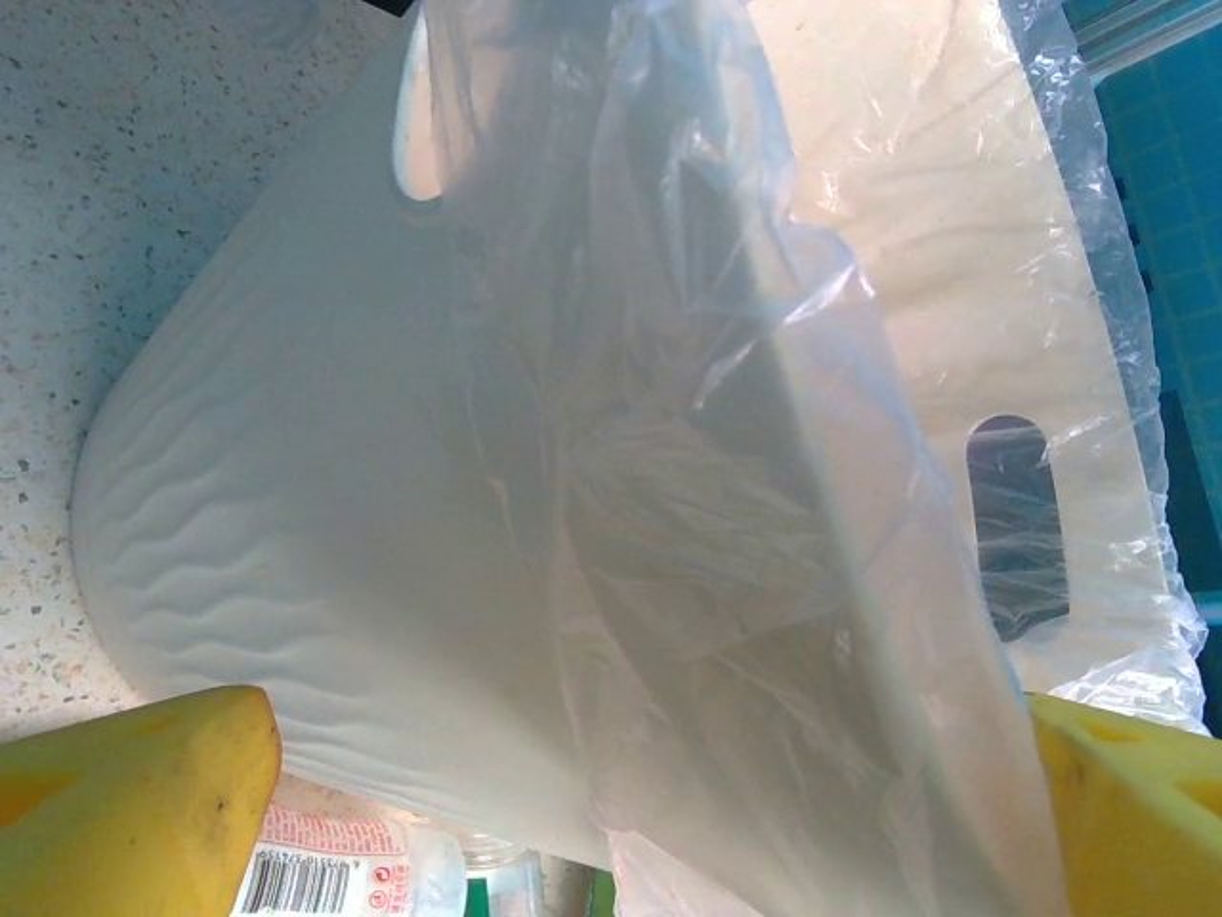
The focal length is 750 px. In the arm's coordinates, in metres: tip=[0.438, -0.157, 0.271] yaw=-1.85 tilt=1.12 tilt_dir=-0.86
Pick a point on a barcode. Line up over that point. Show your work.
Barcode: at (291, 883)
Spot straight below the gripper: (620, 730)
Error right in the image ≈ 0.065 m (measured parallel to the ground, though from here the point appears left of the landing spot)
Error up in the image ≈ -0.045 m
Image right, in the arm's axes = (cos(yaw), sin(yaw)) = (cos(-1.85), sin(-1.85)) = (-0.276, -0.961)
Image up, in the arm's axes = (-sin(yaw), cos(yaw)) = (0.961, -0.276)
Move = error right × image right + error up × image up = 0.065 × (-0.276, -0.961) + (-0.045) × (0.961, -0.276) = (-0.061, -0.050) m
Goal = tip + move = (0.438, -0.157) + (-0.061, -0.050) = (0.377, -0.207) m
Length of the move = √((-0.061)² + (-0.050)²) = 0.079 m
Already lined up (within 0.02 m)? 0.079 ≥ 0.02, so no
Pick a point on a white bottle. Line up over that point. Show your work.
White bottle: at (350, 868)
Spot straight below the gripper: (620, 730)
Error right in the image ≈ 0.086 m (measured parallel to the ground, though from here the point appears left of the landing spot)
Error up in the image ≈ -0.042 m
Image right, in the arm's axes = (cos(yaw), sin(yaw)) = (cos(-1.85), sin(-1.85)) = (-0.276, -0.961)
Image up, in the arm's axes = (-sin(yaw), cos(yaw)) = (0.961, -0.276)
Move = error right × image right + error up × image up = 0.086 × (-0.276, -0.961) + (-0.042) × (0.961, -0.276) = (-0.064, -0.071) m
Goal = tip + move = (0.438, -0.157) + (-0.064, -0.071) = (0.374, -0.228) m
Length of the move = √((-0.064)² + (-0.071)²) = 0.096 m
Already lined up (within 0.02 m)? 0.096 ≥ 0.02, so no
